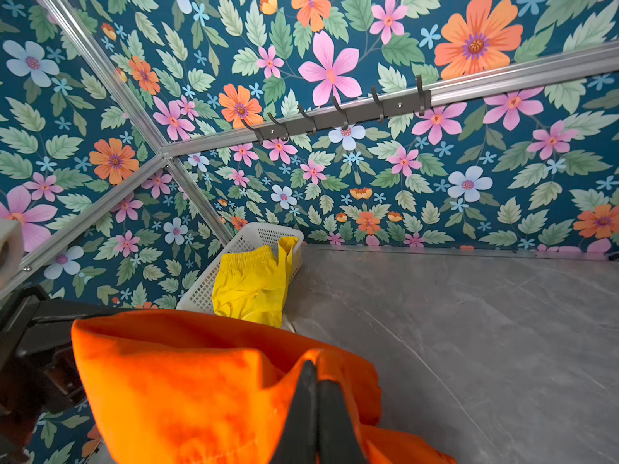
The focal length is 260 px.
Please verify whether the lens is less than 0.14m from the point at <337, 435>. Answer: yes
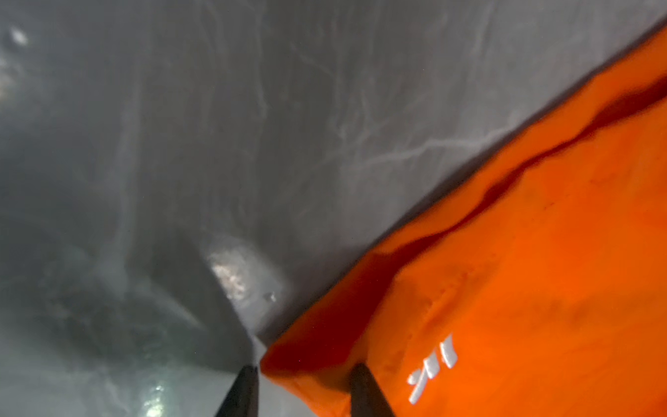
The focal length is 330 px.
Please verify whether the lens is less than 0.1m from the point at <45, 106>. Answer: yes
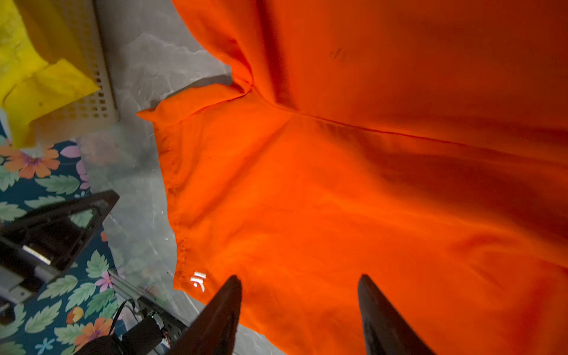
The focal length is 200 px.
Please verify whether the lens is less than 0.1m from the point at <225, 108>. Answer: no
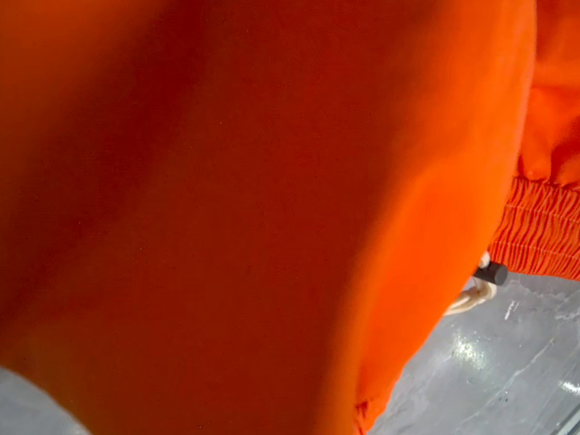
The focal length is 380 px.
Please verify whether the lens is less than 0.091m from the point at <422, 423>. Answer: no
